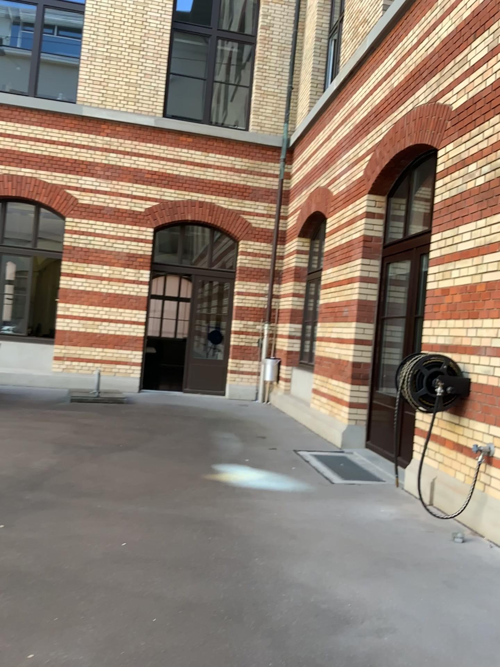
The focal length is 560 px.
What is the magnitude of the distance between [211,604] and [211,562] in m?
0.47

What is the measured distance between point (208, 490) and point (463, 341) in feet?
7.90

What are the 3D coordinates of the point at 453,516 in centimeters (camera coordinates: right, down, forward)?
(153, 140, 423)

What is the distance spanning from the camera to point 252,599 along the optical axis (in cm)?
281

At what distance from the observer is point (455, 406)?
4.53 m

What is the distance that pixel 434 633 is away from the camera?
102 inches

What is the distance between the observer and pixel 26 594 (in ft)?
8.93

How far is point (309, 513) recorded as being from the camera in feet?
13.7

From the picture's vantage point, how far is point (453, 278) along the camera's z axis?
4648 mm

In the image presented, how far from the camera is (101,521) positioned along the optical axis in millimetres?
3740

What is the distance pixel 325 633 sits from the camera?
2.55 meters

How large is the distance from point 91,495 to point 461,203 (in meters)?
3.77

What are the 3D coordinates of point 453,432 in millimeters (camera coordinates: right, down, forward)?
(1641, 819, 4531)

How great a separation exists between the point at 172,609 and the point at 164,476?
2.25 meters

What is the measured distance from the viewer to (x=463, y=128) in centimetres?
473

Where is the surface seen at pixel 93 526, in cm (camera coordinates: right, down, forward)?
(-103, 127, 364)

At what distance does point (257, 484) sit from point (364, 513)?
3.34 ft
